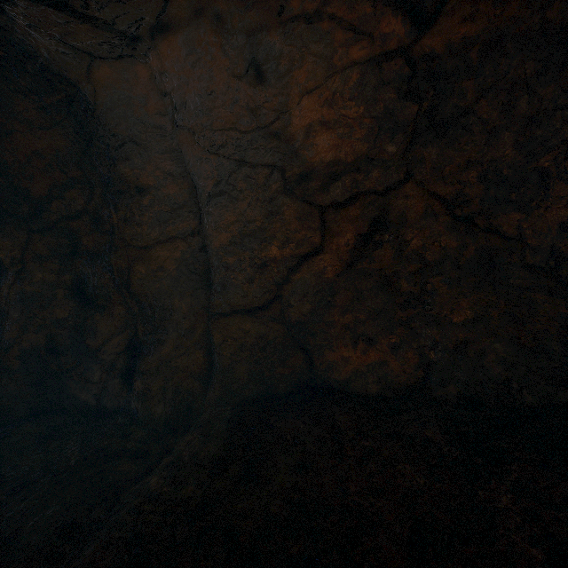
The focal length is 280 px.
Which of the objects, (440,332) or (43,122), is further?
(43,122)

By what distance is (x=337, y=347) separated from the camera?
3.66 metres

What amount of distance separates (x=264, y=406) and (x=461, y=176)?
358cm

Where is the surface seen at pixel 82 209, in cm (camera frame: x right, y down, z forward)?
(-333, -124, 470)

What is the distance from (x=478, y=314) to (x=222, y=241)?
3.31 meters

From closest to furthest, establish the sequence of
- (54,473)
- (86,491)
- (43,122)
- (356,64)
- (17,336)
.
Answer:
1. (86,491)
2. (54,473)
3. (356,64)
4. (43,122)
5. (17,336)

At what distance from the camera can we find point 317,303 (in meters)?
3.88

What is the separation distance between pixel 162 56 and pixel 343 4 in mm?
2196

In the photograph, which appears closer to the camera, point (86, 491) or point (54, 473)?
point (86, 491)

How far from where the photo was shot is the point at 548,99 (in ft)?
10.4

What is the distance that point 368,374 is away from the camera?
3.47 meters

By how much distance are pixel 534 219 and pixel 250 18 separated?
162 inches

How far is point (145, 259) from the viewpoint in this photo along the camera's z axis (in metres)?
4.35

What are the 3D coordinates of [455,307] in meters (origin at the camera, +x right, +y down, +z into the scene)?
(1.93, 0.26, 3.19)

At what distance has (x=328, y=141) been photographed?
148 inches

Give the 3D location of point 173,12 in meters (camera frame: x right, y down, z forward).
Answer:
(-1.20, -2.95, 3.09)

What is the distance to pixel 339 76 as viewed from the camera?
348 cm

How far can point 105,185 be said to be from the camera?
449cm

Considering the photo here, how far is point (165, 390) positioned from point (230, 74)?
4.08m

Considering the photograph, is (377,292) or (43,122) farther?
(43,122)

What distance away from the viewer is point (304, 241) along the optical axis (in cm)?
371

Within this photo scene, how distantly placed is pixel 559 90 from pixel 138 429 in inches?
244

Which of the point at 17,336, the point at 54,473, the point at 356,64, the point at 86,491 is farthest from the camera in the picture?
the point at 17,336
